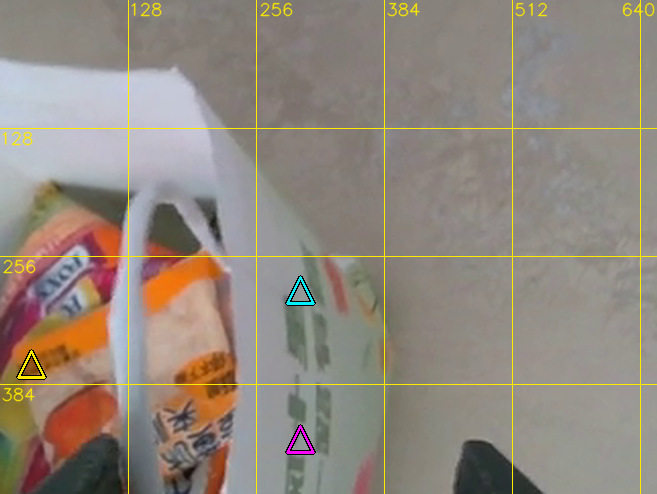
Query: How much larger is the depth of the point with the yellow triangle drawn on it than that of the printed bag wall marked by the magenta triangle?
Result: 69 millimeters
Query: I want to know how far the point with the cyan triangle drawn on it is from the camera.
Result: 243 millimeters
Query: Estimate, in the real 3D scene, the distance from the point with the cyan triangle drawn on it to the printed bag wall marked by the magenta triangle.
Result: 44 millimeters
